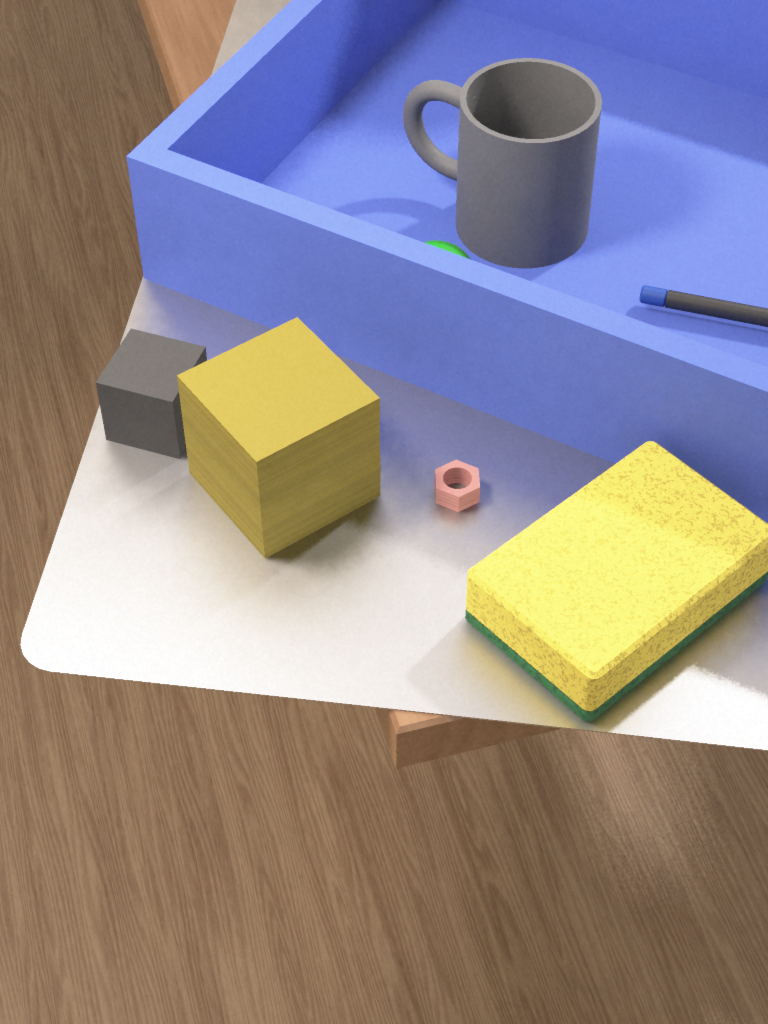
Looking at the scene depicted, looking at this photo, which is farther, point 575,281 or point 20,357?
point 20,357

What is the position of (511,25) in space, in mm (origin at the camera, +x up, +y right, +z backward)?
(280, 74, -1008)

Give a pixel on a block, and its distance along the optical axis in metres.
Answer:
[281,435], 0.714 metres

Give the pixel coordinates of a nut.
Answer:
(461, 476)

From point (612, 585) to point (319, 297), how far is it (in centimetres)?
21.0

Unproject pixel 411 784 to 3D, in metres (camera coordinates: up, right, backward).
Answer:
(-0.235, 0.024, -1.508)

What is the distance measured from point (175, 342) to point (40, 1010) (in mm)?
771

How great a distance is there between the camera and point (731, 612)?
73.1cm

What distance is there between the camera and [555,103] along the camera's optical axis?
86.8 centimetres

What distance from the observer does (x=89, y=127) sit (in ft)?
6.953

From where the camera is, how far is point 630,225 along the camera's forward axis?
0.891m

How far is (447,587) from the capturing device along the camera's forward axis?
2.429 ft

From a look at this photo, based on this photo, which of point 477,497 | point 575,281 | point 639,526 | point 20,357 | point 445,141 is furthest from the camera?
point 20,357

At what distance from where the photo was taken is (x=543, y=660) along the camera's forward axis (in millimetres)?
694

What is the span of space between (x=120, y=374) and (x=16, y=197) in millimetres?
1332

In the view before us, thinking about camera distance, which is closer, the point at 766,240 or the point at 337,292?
the point at 337,292

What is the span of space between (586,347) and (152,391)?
0.190 meters

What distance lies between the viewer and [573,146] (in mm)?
820

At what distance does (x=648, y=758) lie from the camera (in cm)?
152.4
